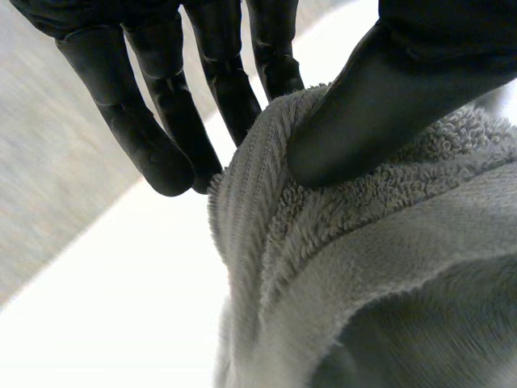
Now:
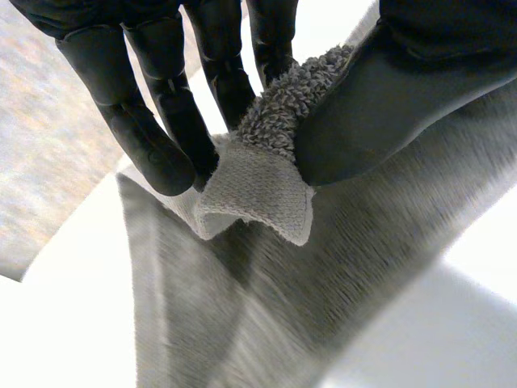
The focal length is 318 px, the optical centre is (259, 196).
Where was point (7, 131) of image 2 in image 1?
out of view
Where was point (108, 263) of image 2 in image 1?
[40, 357]
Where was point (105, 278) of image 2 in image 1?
[33, 374]
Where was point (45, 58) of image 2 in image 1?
[14, 153]
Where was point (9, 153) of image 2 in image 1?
out of view
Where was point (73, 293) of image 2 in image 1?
out of view
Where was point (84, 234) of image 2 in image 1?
[22, 320]
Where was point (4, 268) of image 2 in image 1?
out of view
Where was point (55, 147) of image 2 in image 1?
[8, 230]
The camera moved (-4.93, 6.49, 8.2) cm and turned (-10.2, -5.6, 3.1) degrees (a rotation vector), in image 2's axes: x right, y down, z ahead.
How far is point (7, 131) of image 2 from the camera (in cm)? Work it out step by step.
Same point in image 1: out of view, so can't triangulate
Depth: about 51.6 cm
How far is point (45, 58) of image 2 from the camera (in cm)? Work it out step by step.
Same point in image 1: (14, 153)
Lens distortion: small
Without the rotation = (14, 153) rotated by (10.2, 5.6, -3.1) degrees = (49, 111)
Shift in y = 111 - 58 = 53 px
Pixels from centre = 111 - 196 = -85 px
Depth = (focal length * move down - pixels from centre * move ahead) / shift = (318 * 6.49 - (-85) * 8.2) / 53 = (2063.82 - (-697)) / 53 = 2760.82 / 53 = 52.1 cm
